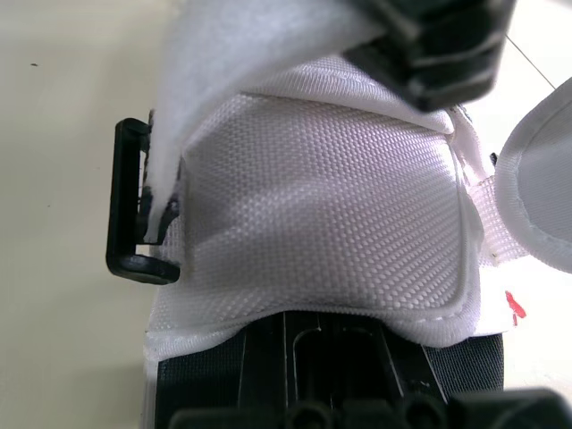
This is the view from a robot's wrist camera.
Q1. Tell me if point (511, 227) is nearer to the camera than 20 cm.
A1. Yes.

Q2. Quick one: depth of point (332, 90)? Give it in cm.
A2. ~8.1 cm.

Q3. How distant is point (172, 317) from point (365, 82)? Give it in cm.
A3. ~6.8 cm.

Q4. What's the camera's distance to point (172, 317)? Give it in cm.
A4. ~7.1 cm.

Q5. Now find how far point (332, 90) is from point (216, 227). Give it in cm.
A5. ~4.1 cm.

